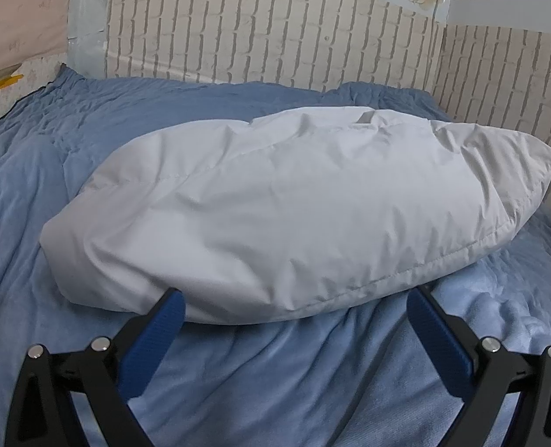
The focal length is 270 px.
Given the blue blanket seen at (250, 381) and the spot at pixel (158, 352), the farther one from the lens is the blue blanket seen at (250, 381).
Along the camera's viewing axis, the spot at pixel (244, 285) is 7.5 in out.
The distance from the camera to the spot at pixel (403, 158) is 8.7 in.
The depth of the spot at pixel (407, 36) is 41.0 in.
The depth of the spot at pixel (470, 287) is 8.6 in.
